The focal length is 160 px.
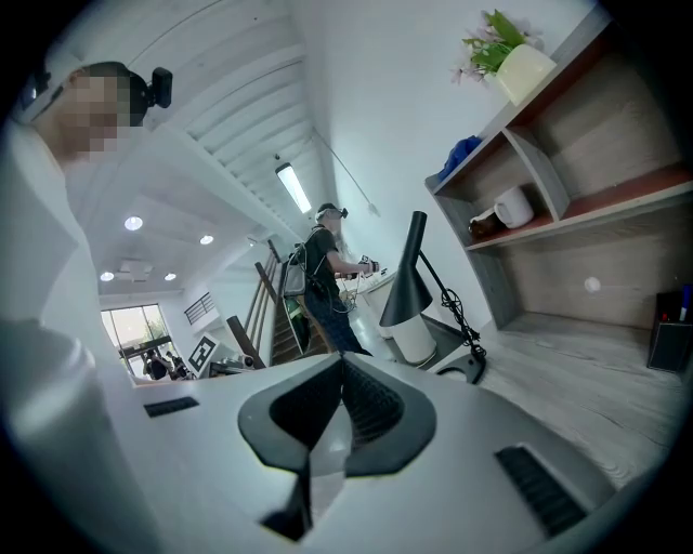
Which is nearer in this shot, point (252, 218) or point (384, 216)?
point (384, 216)

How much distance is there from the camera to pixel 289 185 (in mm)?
1856

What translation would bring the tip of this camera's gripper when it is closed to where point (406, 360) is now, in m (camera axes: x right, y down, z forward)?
(0.530, 0.686, 1.182)

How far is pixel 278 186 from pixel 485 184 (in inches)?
104.57

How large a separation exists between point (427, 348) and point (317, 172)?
9.280ft

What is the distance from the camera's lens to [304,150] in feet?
6.041

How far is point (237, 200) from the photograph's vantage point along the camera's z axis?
173.2cm

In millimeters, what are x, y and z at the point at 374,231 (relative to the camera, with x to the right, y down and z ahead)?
(328, -551, 1909)

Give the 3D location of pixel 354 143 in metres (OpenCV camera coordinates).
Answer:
(0.061, -1.049, 1.071)

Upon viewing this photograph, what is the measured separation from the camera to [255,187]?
6.526 feet

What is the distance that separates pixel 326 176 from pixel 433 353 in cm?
285.5

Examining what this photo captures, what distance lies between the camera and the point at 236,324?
250.8cm

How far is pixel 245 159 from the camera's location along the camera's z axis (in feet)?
4.803

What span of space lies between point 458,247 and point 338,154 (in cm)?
153.7

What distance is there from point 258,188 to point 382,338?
2.740 m

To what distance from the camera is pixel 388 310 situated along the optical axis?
0.421 m

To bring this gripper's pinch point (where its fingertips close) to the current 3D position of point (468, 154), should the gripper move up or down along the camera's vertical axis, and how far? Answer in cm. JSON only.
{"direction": "up", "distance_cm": 36.4}

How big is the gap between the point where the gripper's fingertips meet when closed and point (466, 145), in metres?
0.531

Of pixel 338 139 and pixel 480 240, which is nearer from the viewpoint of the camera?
pixel 480 240

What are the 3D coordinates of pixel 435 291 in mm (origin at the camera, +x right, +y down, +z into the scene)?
(720, 121, 1221)

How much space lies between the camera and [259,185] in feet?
6.567

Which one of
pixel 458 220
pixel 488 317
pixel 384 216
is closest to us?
pixel 458 220

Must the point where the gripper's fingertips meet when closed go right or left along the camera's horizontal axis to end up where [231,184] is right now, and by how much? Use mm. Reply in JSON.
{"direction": "left", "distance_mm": 1276}

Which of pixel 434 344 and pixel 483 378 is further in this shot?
pixel 434 344

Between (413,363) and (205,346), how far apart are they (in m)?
1.410

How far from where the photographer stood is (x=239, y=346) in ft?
7.877

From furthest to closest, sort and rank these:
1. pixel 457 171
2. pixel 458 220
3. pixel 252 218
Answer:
1. pixel 252 218
2. pixel 458 220
3. pixel 457 171
